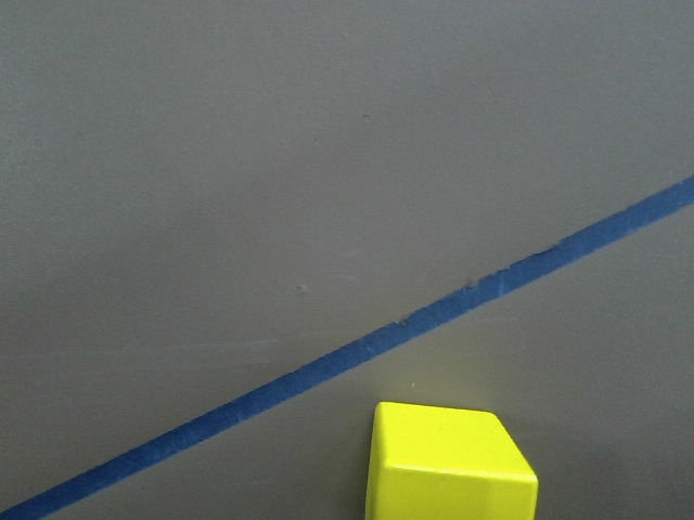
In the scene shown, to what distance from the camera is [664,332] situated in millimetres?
200

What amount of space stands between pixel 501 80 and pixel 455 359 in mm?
109

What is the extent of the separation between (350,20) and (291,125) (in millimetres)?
45

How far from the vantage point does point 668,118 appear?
0.626ft

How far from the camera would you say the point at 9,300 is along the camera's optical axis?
202 mm

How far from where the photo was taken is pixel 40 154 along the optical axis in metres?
0.195

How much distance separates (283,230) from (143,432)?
102 millimetres

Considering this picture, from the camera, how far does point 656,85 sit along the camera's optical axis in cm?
18.9

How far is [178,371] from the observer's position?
0.670 ft

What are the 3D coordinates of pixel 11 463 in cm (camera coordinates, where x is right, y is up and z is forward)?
(-14.0, -8.4, 20.9)

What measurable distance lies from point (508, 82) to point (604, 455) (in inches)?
6.08

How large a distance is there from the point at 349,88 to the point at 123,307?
4.87 inches

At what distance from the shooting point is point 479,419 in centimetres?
19.4

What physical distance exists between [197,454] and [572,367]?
0.156 metres

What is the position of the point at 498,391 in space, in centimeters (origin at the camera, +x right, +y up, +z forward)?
(6.1, -5.2, 20.3)

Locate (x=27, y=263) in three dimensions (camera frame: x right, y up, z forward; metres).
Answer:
(-0.127, 0.000, 0.200)

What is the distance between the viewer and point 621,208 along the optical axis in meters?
0.195

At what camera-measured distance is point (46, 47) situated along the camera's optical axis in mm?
191
